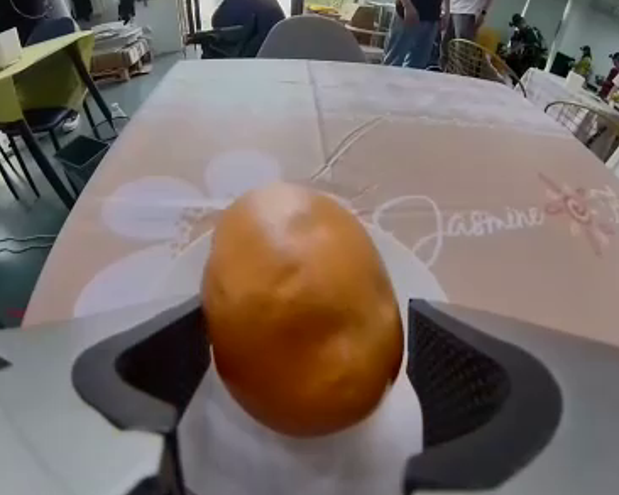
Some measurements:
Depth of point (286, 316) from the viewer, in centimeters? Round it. 7 cm
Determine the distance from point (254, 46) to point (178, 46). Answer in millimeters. 2505 mm
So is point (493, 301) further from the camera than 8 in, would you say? nope
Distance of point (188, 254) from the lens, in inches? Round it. 5 in
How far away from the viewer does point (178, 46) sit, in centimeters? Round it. 243 cm
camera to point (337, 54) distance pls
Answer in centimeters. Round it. 62 cm
